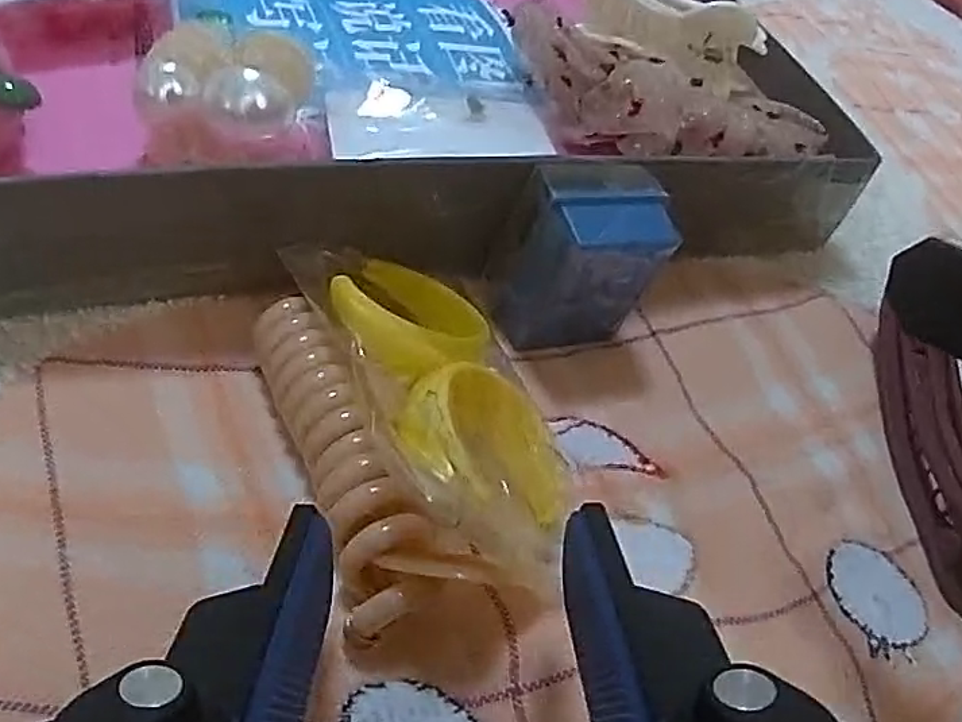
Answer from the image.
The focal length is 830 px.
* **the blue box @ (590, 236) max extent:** 50 millimetres
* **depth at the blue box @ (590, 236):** 174 millimetres
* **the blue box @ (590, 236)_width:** 35 millimetres
